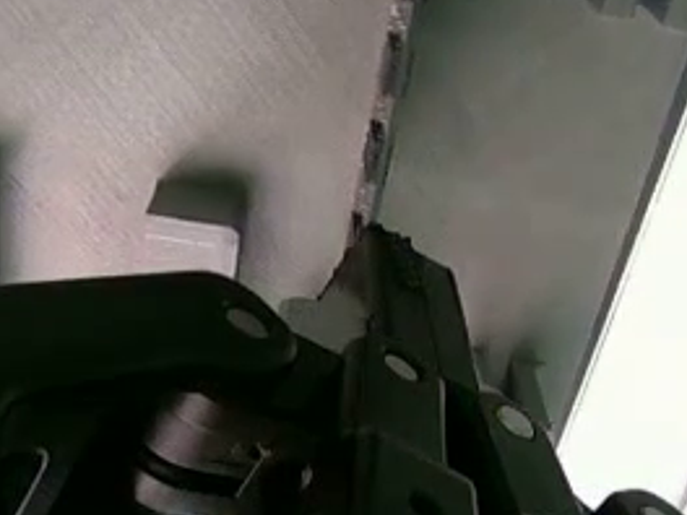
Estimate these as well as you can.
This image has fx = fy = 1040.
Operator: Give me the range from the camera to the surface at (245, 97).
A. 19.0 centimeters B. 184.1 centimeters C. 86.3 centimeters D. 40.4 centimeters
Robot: A
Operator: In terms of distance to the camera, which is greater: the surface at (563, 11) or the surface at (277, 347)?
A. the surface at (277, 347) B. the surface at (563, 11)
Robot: B
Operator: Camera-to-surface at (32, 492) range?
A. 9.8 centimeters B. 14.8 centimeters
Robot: A
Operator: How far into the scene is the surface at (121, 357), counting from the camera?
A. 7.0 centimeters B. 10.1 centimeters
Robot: B
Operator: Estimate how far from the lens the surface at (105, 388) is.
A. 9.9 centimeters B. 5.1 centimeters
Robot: A
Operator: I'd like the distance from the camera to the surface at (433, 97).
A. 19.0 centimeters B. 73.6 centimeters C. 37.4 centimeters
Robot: A
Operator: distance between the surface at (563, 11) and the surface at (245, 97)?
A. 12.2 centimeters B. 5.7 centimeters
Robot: B
